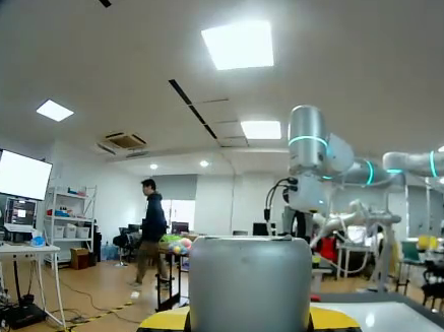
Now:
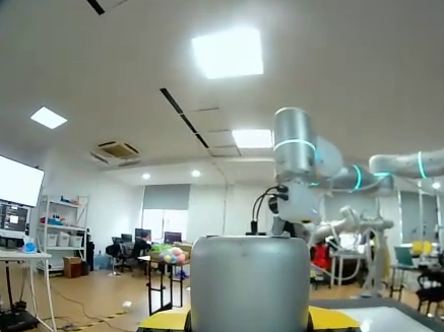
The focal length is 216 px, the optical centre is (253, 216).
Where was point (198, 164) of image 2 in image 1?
[206, 155]
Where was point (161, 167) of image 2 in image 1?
[168, 157]
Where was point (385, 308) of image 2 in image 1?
[390, 302]
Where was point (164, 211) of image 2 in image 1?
[171, 201]
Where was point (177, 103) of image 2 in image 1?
[186, 94]
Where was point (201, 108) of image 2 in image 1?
[210, 99]
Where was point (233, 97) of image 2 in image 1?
[242, 89]
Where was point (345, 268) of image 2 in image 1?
[352, 260]
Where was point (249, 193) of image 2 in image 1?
[257, 183]
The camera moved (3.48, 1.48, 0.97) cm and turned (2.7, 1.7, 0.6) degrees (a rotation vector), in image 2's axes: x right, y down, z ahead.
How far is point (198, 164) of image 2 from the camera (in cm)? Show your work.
In image 1: (206, 155)
Lens distortion: small
Corrected for the turn = (206, 155) rotated by (-2.7, -1.7, -0.6) degrees = (199, 166)
Parallax in y = 166 - 164 = 2 px, too small to triangulate
Depth: about 430.5 cm
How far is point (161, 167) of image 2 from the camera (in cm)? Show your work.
In image 1: (168, 157)
Lens distortion: too large to triangulate
Depth: about 430.8 cm
